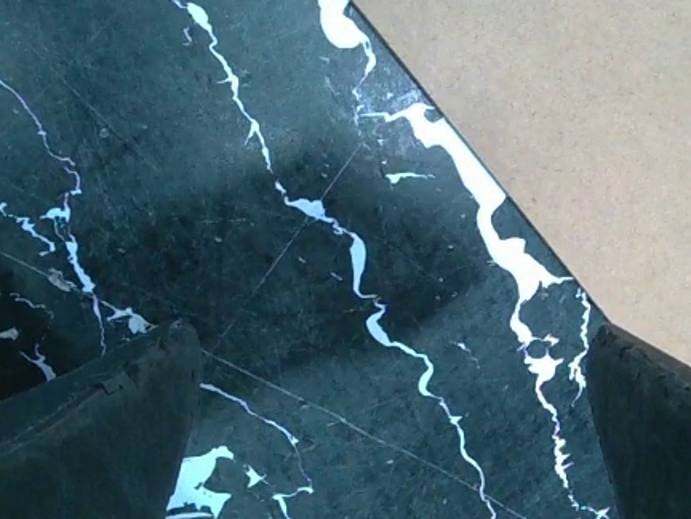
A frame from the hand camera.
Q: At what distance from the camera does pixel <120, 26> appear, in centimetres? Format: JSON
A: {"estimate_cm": 12.7}
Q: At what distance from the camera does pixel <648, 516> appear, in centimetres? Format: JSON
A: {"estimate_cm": 10.9}
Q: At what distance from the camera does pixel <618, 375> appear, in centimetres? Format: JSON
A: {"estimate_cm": 12.5}
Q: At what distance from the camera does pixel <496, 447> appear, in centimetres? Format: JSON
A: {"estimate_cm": 19.5}
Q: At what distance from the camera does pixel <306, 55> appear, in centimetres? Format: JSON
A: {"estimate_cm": 13.8}
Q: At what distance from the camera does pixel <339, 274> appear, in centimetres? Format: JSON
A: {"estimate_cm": 15.9}
